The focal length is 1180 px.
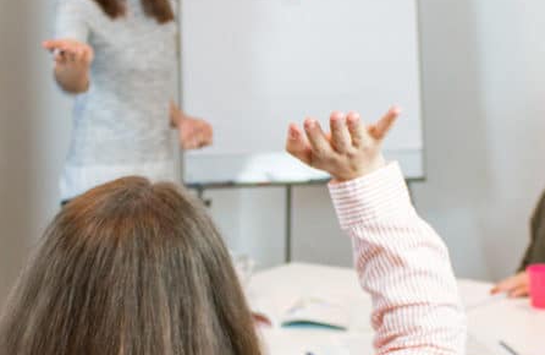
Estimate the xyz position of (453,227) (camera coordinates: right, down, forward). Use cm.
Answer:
(68, 19, 444)

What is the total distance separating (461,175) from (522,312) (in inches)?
66.8

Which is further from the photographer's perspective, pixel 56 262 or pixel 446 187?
pixel 446 187

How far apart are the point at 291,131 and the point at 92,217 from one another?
20 centimetres

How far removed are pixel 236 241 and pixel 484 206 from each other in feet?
3.36

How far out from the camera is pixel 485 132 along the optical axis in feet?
14.1

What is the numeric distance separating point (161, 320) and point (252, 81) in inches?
121

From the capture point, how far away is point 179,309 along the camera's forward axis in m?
1.07

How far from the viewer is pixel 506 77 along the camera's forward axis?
4213mm

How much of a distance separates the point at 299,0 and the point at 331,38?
171 millimetres

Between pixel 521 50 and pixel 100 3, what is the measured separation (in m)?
1.51

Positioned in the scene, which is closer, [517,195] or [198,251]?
[198,251]

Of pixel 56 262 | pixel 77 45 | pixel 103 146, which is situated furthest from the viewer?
pixel 103 146

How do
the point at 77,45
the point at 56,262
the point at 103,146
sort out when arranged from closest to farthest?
the point at 56,262 → the point at 77,45 → the point at 103,146

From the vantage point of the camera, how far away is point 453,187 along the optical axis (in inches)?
174

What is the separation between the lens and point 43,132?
4508mm

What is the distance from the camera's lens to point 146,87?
366cm

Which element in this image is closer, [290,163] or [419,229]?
[419,229]

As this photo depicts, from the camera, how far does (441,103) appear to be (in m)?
4.41

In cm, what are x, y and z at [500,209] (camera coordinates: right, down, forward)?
(83, 12, 430)

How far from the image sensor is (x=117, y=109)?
3630mm

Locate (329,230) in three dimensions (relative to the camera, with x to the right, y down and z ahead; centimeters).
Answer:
(23, 21, 468)

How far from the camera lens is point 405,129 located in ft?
13.4
